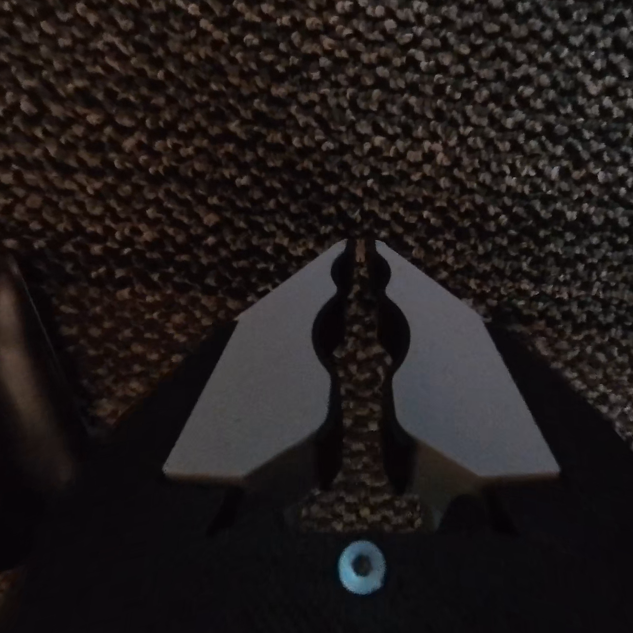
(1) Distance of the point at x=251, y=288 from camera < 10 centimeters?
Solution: No
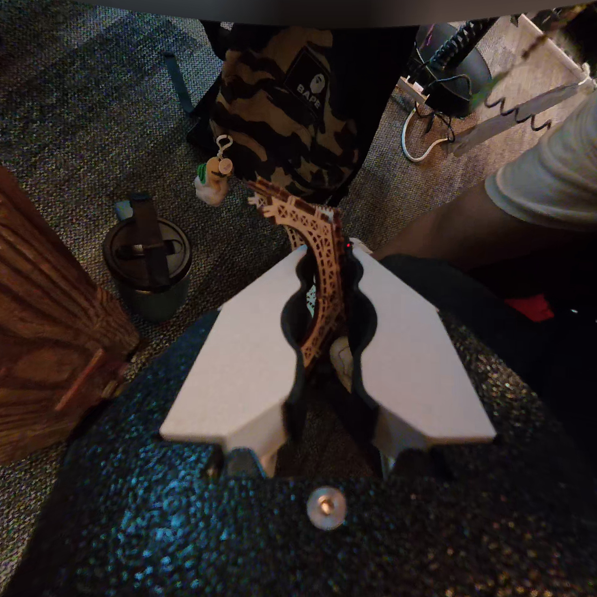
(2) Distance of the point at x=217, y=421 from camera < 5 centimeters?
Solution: No
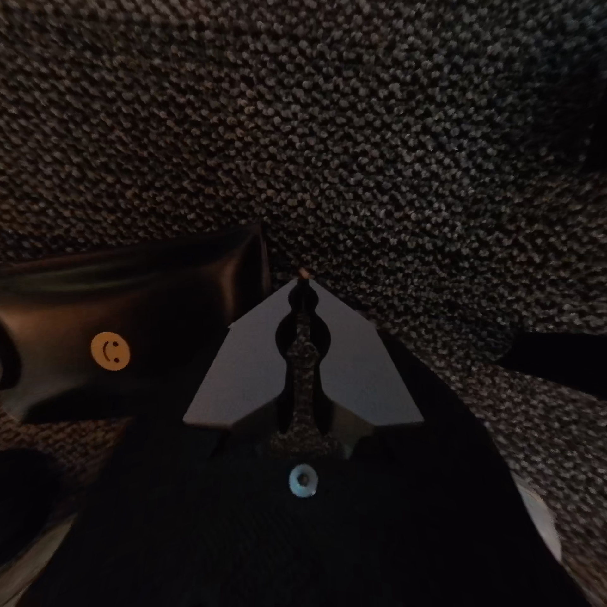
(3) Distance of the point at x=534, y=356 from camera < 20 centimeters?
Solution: Yes
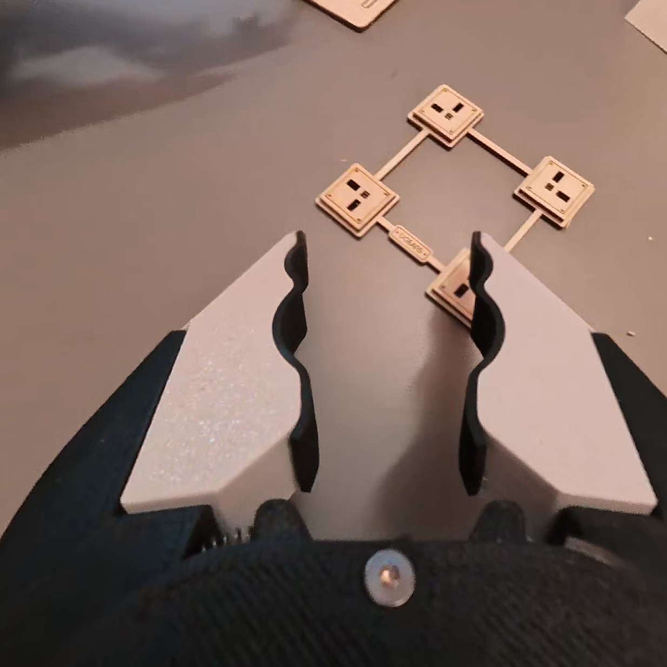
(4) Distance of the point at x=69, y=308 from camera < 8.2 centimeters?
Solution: No
